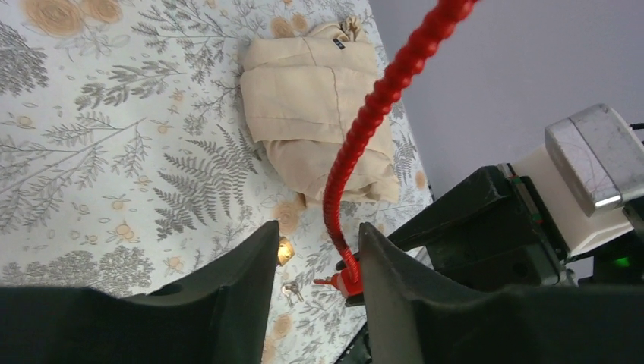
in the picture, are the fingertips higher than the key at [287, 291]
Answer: Yes
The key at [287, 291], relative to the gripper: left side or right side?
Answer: Left
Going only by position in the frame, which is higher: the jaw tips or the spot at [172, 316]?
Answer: The jaw tips
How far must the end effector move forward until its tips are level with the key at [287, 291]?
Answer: 9.1 cm
